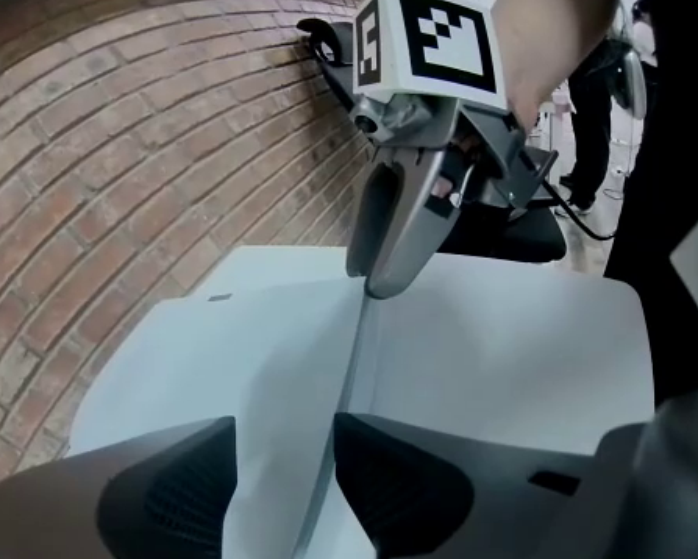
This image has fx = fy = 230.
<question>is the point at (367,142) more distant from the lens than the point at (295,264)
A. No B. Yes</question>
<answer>B</answer>
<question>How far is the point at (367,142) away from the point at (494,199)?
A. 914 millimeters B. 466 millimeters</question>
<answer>A</answer>
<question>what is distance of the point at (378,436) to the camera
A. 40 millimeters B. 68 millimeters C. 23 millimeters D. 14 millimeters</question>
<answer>B</answer>
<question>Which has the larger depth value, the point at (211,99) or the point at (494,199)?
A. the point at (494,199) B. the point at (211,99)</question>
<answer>B</answer>
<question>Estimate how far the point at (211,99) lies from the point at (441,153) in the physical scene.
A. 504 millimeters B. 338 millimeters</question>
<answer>A</answer>
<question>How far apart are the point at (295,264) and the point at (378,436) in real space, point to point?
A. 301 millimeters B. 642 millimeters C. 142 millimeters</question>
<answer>A</answer>
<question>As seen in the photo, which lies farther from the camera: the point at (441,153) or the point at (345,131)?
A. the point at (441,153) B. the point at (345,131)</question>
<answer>B</answer>
